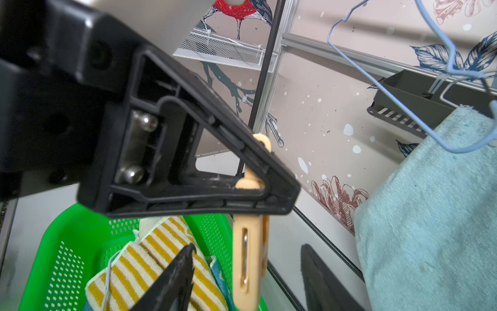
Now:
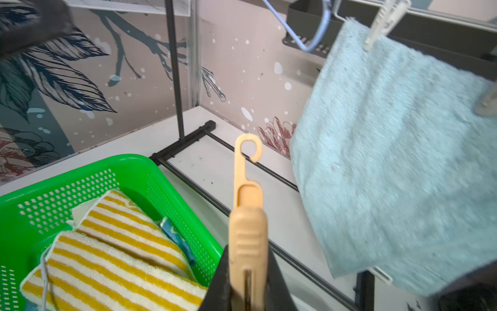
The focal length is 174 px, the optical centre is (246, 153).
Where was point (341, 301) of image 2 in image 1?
out of view
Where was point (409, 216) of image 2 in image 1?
out of view
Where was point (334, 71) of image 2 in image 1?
[436, 156]
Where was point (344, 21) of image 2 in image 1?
[456, 107]
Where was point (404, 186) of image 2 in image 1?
out of view
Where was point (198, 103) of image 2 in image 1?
hidden
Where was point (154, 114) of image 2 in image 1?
[216, 145]
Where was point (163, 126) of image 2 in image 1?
[222, 158]
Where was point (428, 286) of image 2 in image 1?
out of view
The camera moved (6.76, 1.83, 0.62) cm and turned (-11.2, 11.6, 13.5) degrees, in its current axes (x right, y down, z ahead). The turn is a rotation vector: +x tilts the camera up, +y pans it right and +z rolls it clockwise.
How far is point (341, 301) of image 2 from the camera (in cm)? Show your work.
In image 1: out of view, so can't triangulate
Depth by eye: about 33.5 cm
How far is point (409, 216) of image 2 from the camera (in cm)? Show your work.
In image 1: out of view, so can't triangulate
Depth by eye: about 21.7 cm
